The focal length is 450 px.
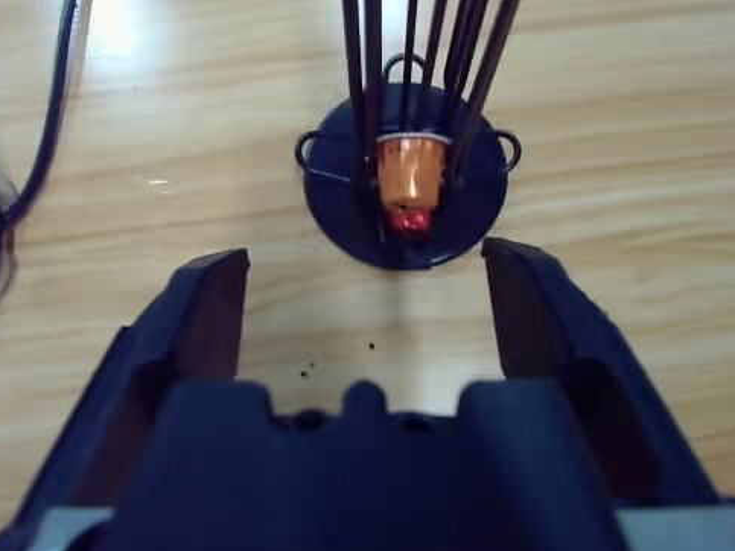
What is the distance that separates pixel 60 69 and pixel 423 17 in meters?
0.224

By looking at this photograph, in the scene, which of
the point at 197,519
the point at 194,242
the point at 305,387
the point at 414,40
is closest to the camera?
the point at 197,519

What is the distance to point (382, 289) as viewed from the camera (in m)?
0.237

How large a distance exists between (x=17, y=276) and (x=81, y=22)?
0.550ft

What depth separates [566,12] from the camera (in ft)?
0.915

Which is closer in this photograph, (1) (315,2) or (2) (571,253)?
(2) (571,253)

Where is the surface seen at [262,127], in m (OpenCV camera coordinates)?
(-0.061, -0.086, 0.262)

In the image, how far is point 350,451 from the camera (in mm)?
56

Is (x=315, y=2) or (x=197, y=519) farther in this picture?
(x=315, y=2)

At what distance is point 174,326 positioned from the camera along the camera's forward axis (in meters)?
0.088

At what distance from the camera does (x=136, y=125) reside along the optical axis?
10.39 inches

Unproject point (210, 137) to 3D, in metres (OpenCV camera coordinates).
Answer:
(-0.091, -0.080, 0.261)

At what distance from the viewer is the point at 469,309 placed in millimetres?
234

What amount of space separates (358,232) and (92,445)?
0.181 meters

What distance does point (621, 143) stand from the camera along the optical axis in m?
0.256

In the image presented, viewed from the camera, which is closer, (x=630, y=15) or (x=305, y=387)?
(x=305, y=387)

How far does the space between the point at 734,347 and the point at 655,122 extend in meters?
0.129

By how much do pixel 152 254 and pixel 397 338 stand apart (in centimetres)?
13.9

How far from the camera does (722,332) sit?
0.229 m

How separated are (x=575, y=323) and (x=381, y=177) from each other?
11.5 cm

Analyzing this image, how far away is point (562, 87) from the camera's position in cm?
26.6

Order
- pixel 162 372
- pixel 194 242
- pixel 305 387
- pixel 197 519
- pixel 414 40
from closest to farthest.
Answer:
pixel 197 519 → pixel 162 372 → pixel 305 387 → pixel 194 242 → pixel 414 40

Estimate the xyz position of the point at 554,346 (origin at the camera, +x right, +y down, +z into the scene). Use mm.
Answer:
(36, 13, 86)
